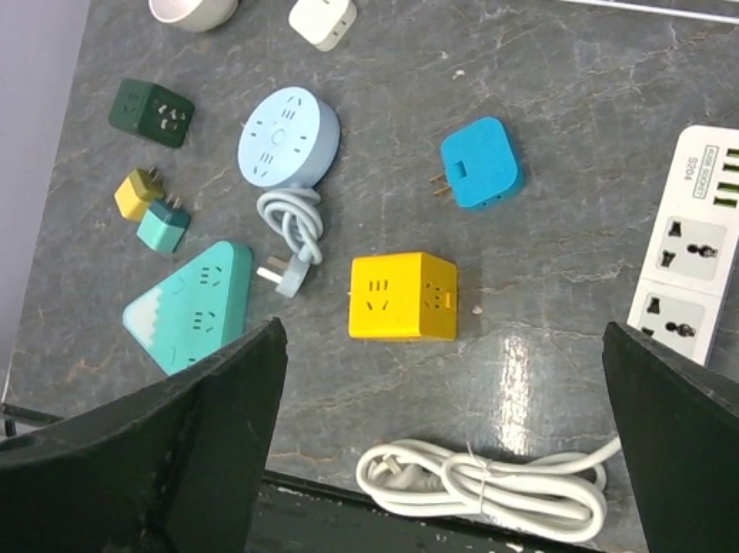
Tallying items from right to left across the image, does the yellow cube at x=404, y=292 get tallied before the white USB power strip? Answer: no
Which way, left or right in the camera's view, would the yellow cube at x=404, y=292 move if kicked on the side turned away from the white USB power strip? Answer: right
